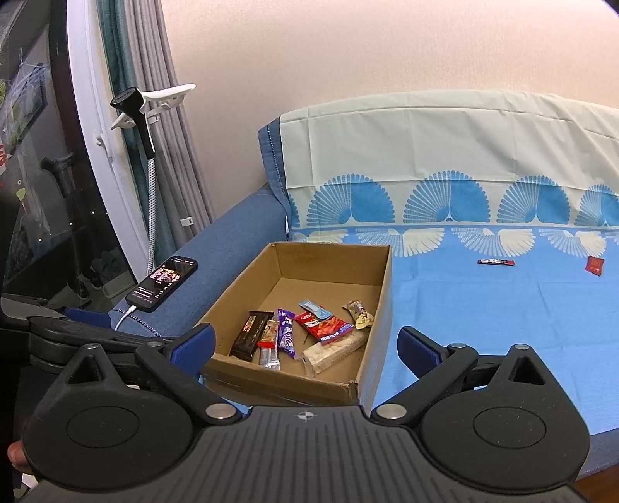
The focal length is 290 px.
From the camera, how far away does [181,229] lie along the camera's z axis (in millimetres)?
1037

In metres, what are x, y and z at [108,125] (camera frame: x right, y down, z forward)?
(-0.831, -0.558, 0.902)

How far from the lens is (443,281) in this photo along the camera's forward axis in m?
0.628

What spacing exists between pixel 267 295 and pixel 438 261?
44.0cm

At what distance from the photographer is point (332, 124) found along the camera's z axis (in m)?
0.800

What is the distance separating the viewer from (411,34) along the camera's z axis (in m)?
0.676

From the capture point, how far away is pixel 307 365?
1.460ft

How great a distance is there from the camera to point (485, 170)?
69.5 centimetres

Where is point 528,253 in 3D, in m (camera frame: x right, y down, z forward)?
(0.605, -0.015, 0.623)

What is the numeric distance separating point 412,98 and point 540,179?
45.9 centimetres

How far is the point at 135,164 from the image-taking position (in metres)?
0.918

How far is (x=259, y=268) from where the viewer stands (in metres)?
0.625

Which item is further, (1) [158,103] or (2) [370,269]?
(1) [158,103]

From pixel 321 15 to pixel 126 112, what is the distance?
0.723 m

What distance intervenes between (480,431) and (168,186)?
43.21 inches

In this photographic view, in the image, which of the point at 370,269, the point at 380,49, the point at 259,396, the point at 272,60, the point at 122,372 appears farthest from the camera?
the point at 272,60

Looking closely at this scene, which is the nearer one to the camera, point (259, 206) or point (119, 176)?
point (259, 206)

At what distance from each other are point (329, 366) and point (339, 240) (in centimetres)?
48.8

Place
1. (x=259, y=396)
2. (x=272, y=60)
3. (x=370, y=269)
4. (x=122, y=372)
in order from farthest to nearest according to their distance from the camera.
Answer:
(x=272, y=60) > (x=370, y=269) > (x=259, y=396) > (x=122, y=372)

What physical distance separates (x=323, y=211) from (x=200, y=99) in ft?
2.396

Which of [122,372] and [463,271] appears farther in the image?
[463,271]

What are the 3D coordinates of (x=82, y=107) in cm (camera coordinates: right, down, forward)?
(-93.0, -63.0, 80.1)

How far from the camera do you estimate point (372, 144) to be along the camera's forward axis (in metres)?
0.782
